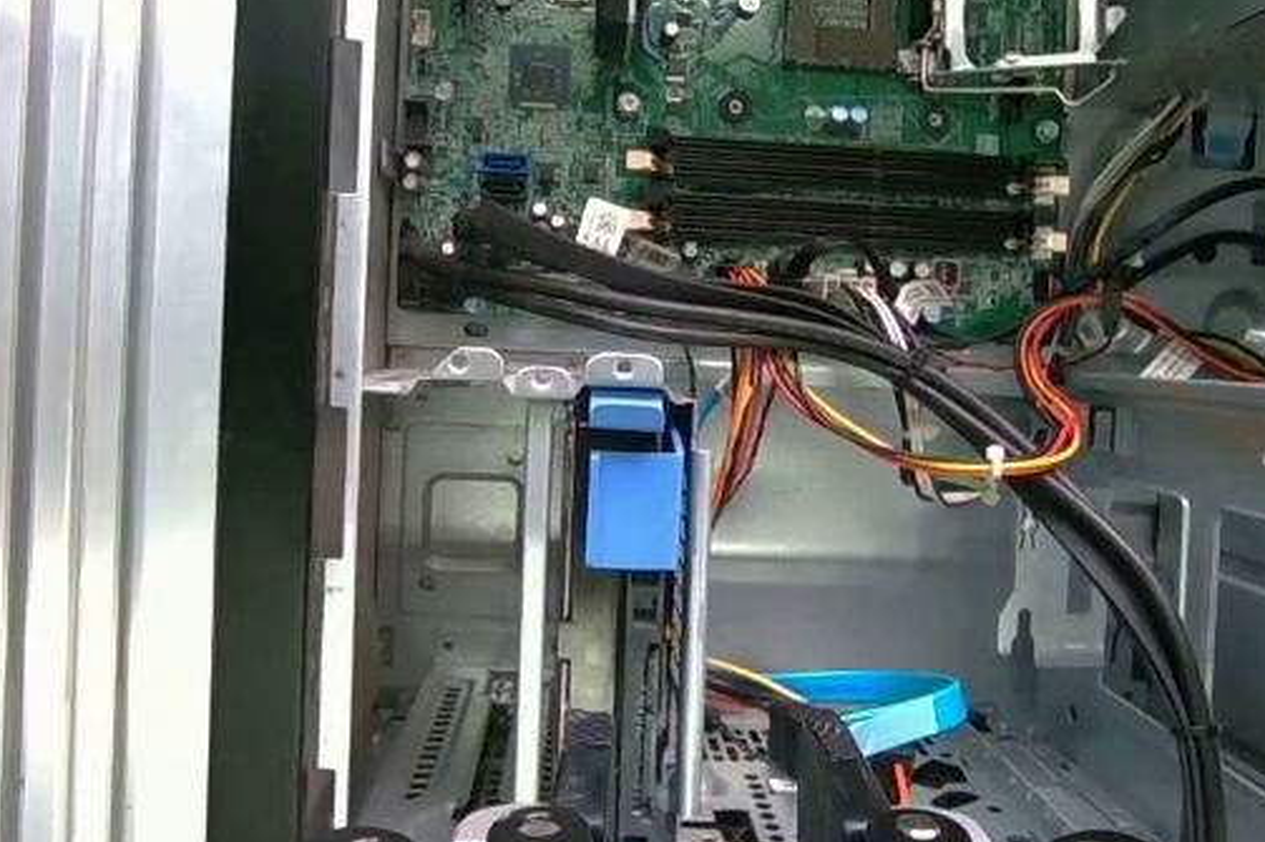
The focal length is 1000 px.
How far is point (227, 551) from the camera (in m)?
0.198
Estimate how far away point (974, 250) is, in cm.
36.7
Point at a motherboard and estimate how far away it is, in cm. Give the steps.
Pixel: (677, 13)
Opposite edges: (405, 3), (1065, 41)
Size in the image = sqrt((1065 - 405)^2 + (41 - 3)^2) = 661 px
Actual size ≈ 24.3 cm
Distance from the camera = focal length * actual size / size in the image = 1000 * 24.3 / 661 = 36.8 cm
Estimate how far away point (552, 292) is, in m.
0.294
